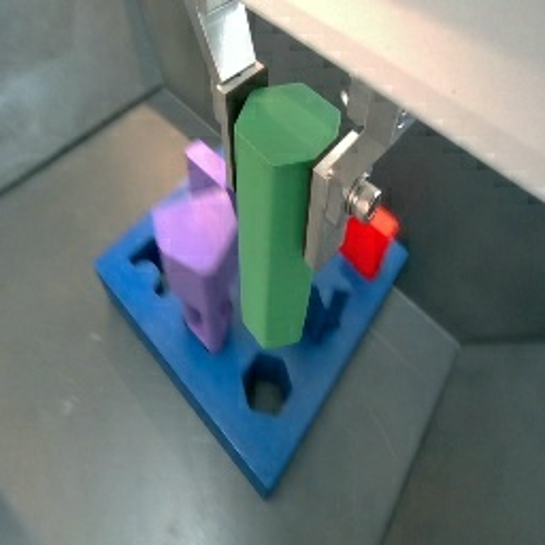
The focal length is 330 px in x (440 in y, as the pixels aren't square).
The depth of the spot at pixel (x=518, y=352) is 0.31 meters.
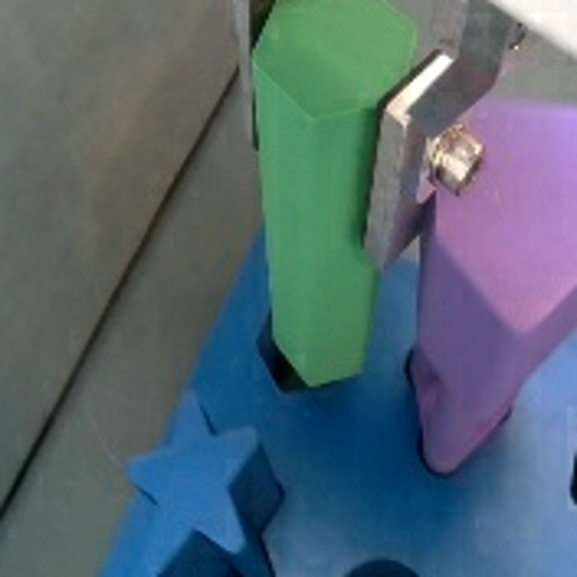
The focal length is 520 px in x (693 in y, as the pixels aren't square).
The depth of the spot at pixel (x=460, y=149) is 0.12 meters.
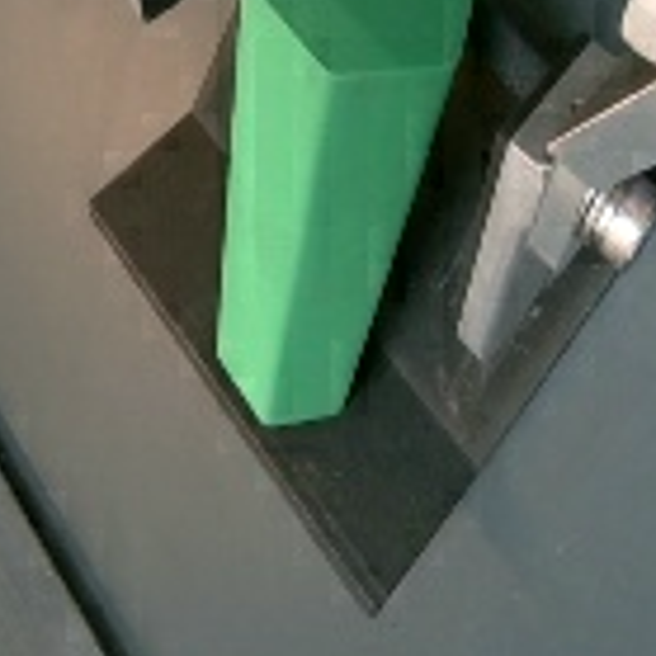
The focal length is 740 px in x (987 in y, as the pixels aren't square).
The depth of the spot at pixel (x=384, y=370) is 0.21 meters.
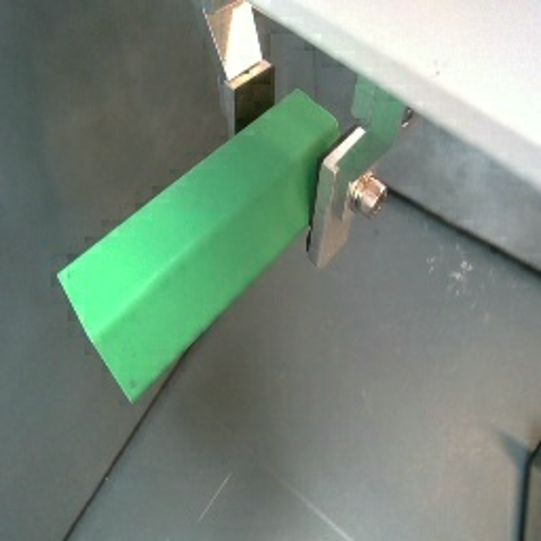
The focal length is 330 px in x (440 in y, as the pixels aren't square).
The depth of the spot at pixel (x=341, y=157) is 0.12 meters.
